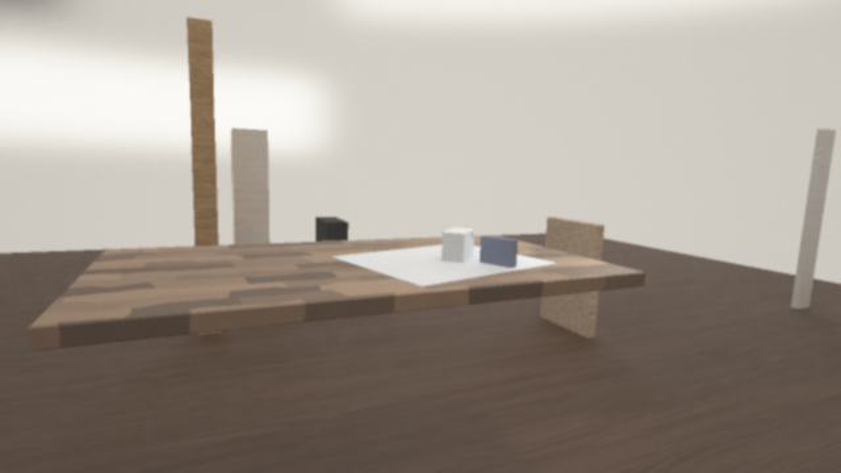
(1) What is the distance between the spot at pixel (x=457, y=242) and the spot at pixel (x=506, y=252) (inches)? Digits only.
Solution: 4.1
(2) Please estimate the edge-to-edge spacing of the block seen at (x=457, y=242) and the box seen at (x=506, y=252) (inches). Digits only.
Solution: 1.1
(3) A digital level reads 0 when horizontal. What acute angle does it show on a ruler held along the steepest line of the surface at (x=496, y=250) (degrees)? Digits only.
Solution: 90
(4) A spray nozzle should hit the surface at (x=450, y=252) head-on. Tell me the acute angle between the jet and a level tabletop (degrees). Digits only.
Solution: 0
